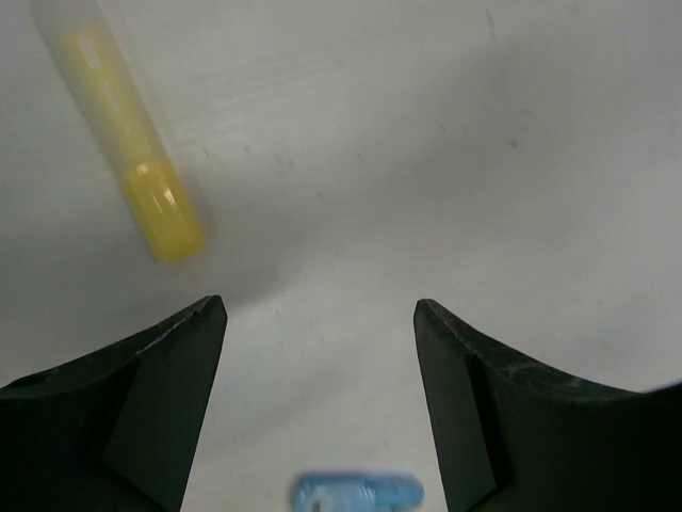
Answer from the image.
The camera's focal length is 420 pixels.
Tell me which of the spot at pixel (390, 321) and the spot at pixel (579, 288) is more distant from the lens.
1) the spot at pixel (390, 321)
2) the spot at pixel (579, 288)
2
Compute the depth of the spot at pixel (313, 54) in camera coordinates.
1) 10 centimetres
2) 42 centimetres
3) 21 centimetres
3
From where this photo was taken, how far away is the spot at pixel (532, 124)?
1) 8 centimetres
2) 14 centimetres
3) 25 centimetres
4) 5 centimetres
3
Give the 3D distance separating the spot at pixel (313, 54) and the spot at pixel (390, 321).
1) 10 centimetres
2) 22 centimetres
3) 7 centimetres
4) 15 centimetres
4
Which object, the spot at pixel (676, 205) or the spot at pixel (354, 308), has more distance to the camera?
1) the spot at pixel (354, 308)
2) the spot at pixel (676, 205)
2
